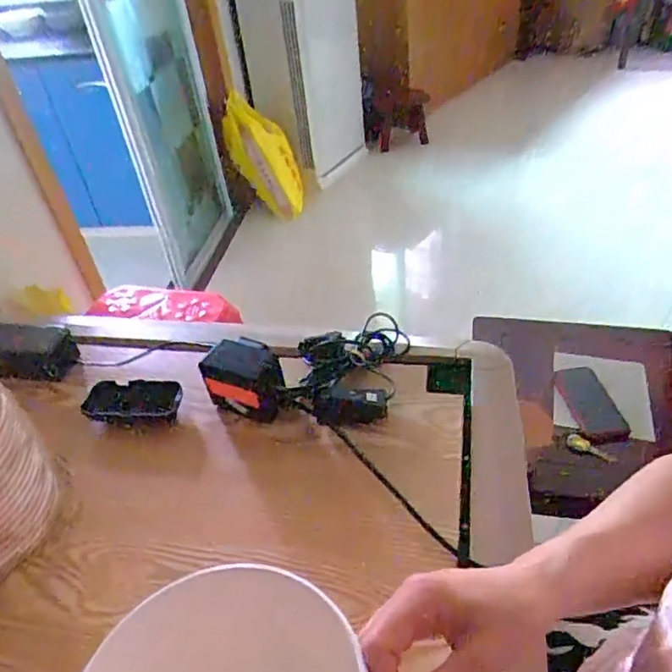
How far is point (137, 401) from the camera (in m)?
0.645
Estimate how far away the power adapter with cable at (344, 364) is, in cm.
66.8
